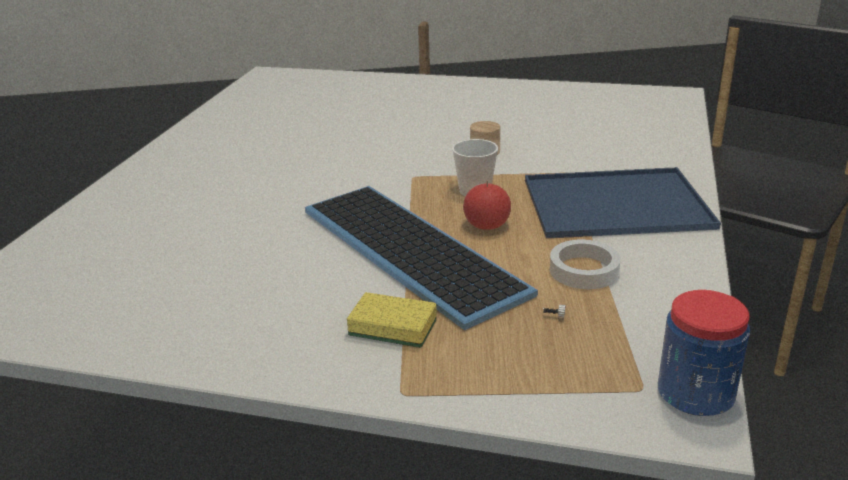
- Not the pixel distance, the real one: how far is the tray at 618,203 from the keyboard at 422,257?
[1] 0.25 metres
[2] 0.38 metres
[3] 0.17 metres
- [2] 0.38 metres
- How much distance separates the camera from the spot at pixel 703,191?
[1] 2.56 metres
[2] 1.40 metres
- [2] 1.40 metres
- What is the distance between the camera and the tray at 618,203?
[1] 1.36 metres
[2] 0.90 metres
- [1] 1.36 metres
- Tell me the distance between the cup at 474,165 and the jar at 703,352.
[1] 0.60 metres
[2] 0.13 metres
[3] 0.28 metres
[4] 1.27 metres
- [1] 0.60 metres
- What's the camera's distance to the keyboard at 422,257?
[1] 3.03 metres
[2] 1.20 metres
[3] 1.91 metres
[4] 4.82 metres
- [2] 1.20 metres
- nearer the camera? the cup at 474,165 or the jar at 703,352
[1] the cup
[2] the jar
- [2] the jar
